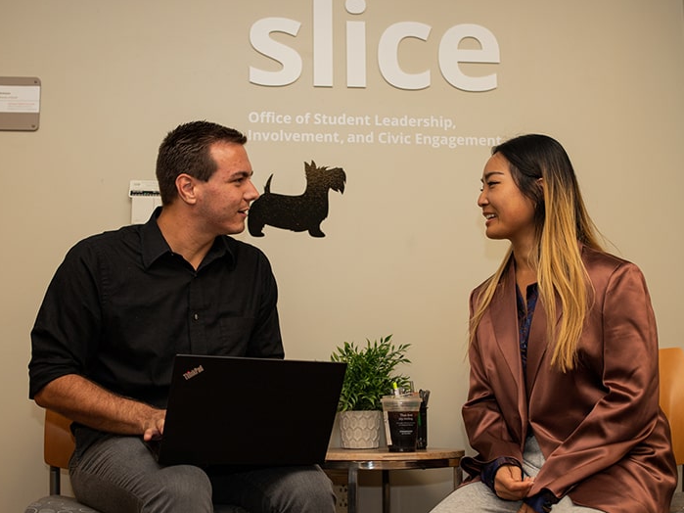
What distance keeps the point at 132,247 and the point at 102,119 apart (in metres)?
0.82

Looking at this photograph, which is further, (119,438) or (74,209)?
(74,209)

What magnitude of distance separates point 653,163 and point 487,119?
0.66 meters

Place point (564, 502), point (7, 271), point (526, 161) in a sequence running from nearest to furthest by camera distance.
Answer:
point (564, 502), point (526, 161), point (7, 271)

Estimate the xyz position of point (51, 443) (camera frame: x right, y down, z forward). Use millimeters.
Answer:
(-897, 578, 2717)

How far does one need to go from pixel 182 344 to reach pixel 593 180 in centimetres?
172

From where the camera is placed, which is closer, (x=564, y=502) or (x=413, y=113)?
(x=564, y=502)

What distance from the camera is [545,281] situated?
7.34 ft

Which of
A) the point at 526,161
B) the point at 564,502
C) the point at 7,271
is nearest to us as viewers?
the point at 564,502

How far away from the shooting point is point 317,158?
3.16 m

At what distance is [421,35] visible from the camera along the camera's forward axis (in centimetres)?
325

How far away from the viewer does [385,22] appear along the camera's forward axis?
10.6 ft

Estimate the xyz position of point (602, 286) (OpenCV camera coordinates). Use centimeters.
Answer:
(66, 8, 217)

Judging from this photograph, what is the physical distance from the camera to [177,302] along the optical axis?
8.03 ft

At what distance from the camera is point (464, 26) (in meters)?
3.28

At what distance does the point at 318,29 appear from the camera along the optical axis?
321cm

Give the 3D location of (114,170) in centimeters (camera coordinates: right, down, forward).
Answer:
(-80, -30, 310)

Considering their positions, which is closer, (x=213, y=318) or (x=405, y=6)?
(x=213, y=318)

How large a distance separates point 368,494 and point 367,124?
1.33m

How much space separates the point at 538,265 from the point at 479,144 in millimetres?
1034

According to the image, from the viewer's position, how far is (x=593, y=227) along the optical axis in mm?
2485

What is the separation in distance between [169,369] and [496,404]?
90 centimetres

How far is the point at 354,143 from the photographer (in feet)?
10.5
